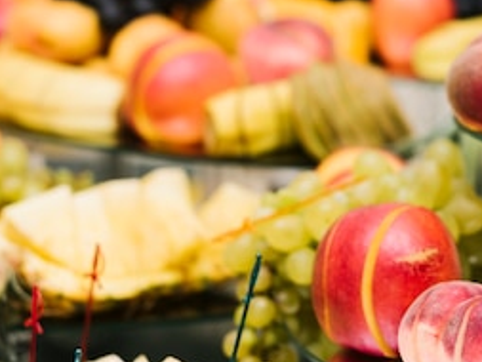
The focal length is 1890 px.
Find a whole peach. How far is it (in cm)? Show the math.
Location: (378, 273)
Edge pixels: (328, 336), (429, 210)
Span in the image = √((429 − 328)² + (336 − 210)²) = 161 px
Real span ≈ 7.8 cm
Distance = focal length × real span ÷ span in the image = 1890 × 7.8 ÷ 161 = 91.6 cm
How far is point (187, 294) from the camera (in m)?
1.072
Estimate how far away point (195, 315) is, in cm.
106.0
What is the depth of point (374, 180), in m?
1.016
